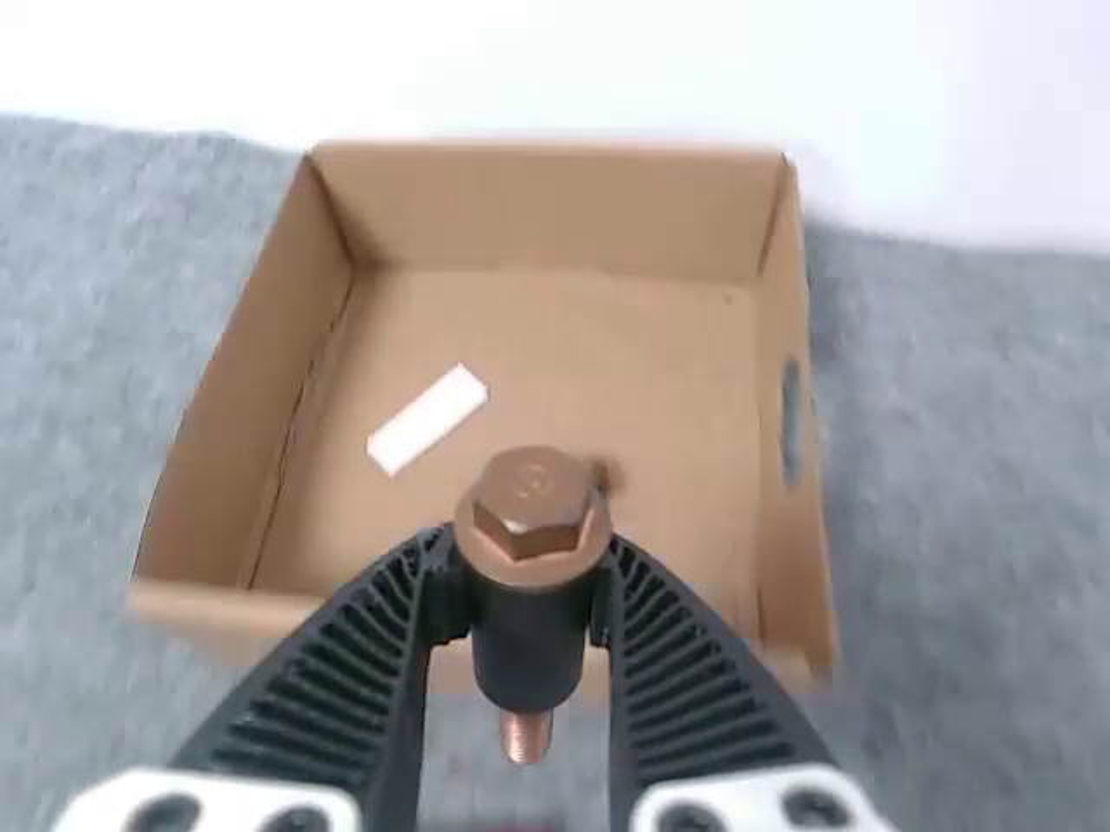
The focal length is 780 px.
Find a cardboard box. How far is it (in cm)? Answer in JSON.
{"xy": [618, 286], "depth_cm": 35.0}
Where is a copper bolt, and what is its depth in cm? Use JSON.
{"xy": [526, 732], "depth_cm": 13.8}
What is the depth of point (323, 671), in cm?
9.2
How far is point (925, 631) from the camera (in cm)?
26.5
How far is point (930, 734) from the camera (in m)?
0.248
